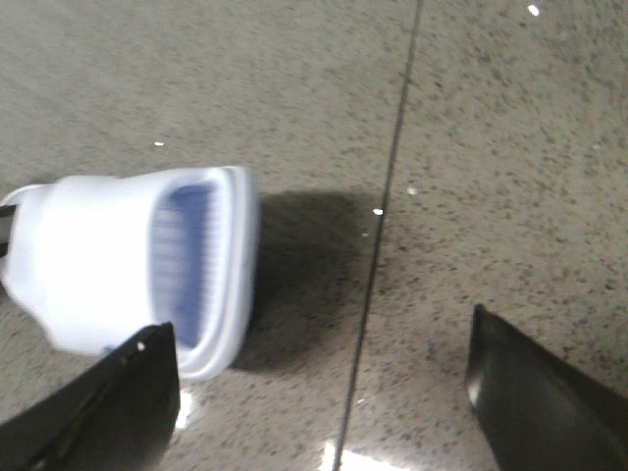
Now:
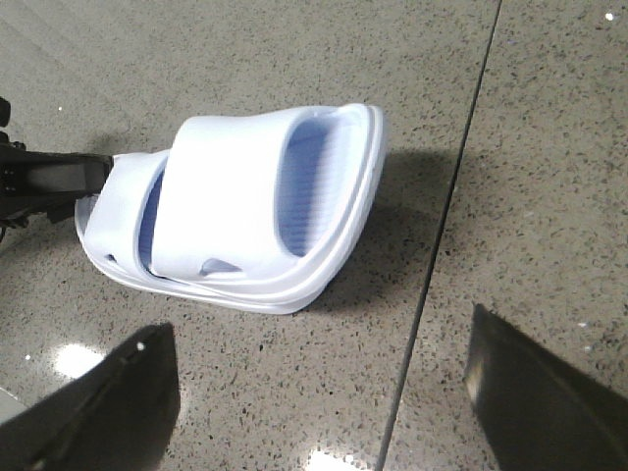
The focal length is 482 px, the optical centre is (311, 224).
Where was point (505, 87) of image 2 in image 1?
[430, 100]
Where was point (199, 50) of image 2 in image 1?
[128, 73]
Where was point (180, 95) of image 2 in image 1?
[112, 125]
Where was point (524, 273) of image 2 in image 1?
[459, 313]
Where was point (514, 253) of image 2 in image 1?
[448, 291]
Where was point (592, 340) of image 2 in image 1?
hidden
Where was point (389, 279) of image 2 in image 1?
[325, 323]
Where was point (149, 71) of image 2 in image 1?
[82, 99]
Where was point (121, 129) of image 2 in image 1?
[58, 166]
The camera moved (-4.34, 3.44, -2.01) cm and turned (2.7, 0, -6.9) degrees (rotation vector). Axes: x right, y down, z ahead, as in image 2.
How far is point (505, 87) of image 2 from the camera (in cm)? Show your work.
In image 1: (430, 100)
Lens distortion: small
Without the rotation = (430, 100) rotated by (-2.7, 0, 6.9) degrees = (441, 139)
Shift in x = 441 - 505 = -64 px
Pixels from centre = 441 - 311 = 130 px
Depth = (focal length × move right - pixels from centre × move ahead) / shift = (482 × (-4.34) - 130 × (-2.01)) / (-64) = (-2091.88 - (-261.3)) / (-64) = -1830.58 / (-64) = 28.6 cm
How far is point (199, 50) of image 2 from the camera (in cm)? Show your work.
In image 1: (128, 73)
Lens distortion: small
Without the rotation = (128, 73) rotated by (-2.7, 0, 6.9) degrees = (148, 77)
Shift in x = 148 - 199 = -51 px
Pixels from centre = 148 - 311 = -163 px
Depth = (focal length × move right - pixels from centre × move ahead) / shift = (482 × (-4.34) - (-163) × (-2.01)) / (-51) = (-2091.88 - 327.63) / (-51) = -2419.51 / (-51) = 47.4 cm
